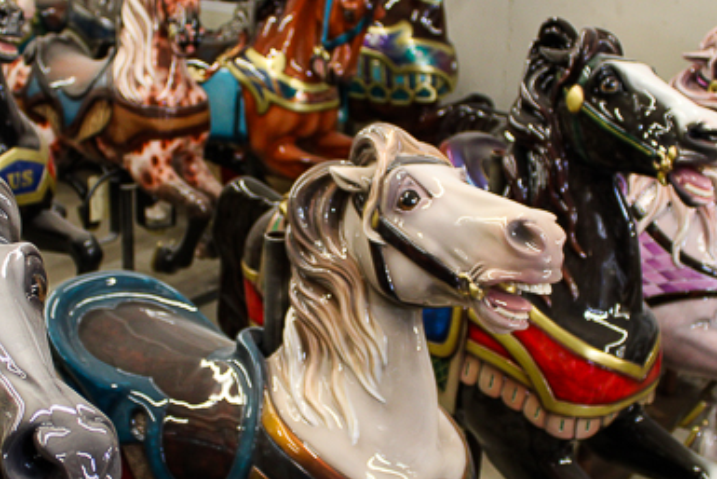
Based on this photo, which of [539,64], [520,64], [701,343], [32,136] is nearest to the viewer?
[539,64]

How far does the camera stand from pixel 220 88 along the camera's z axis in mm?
4139

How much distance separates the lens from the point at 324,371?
1.47 meters

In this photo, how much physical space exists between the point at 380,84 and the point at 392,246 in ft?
11.1

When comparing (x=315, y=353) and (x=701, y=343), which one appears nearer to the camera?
(x=315, y=353)

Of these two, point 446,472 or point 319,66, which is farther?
point 319,66

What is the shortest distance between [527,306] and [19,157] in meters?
2.23

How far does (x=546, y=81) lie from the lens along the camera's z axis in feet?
6.71

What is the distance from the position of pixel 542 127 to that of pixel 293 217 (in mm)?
737

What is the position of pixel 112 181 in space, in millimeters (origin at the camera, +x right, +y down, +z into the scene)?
(-1052, -245, 4049)

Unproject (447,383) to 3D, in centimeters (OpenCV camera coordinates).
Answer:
(20, 33, 214)

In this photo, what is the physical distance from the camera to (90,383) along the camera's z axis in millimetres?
1604

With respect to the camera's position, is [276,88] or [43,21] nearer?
[276,88]

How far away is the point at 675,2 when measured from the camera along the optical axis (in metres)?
4.71

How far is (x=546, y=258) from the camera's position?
1359 mm

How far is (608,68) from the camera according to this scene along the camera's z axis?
1976mm

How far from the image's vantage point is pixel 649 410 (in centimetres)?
347

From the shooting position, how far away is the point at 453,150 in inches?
92.3

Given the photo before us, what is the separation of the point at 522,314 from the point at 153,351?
66 cm

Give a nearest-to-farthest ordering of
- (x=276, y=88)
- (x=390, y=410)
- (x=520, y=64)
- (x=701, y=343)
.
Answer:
1. (x=390, y=410)
2. (x=701, y=343)
3. (x=276, y=88)
4. (x=520, y=64)

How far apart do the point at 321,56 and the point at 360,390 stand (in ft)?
9.40

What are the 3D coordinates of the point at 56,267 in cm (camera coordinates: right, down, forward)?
(-150, 14, 466)

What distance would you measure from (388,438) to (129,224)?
2774mm
